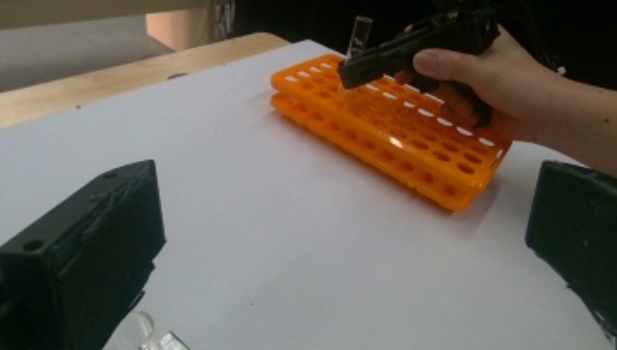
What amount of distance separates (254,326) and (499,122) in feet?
0.951

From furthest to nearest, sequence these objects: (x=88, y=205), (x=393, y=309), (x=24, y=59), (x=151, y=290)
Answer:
(x=24, y=59)
(x=393, y=309)
(x=151, y=290)
(x=88, y=205)

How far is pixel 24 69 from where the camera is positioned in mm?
1655

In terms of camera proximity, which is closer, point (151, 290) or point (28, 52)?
point (151, 290)

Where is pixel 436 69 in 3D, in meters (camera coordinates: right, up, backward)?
(0.108, 0.089, -0.312)

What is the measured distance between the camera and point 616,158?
0.313 metres

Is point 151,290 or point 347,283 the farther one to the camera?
point 347,283

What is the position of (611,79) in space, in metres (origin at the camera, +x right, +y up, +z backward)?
(0.702, 0.221, -0.858)

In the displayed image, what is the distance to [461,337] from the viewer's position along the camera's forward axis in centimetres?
25.6

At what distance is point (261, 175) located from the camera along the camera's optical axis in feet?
1.142

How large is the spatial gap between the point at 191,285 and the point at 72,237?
0.663ft

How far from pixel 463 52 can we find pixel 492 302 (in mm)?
202

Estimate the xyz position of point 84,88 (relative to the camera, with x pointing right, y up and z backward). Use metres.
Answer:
(-0.273, 0.106, -0.446)

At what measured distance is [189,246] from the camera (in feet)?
0.897

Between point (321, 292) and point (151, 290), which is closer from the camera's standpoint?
point (151, 290)

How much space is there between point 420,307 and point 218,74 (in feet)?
1.242

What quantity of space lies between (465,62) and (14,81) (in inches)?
74.75

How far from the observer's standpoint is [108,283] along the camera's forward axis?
6.9cm

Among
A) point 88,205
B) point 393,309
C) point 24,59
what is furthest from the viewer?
point 24,59

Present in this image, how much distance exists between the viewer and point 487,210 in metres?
0.366

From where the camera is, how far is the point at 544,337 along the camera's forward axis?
266mm

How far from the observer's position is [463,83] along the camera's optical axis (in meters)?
0.324

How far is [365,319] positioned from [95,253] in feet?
0.720
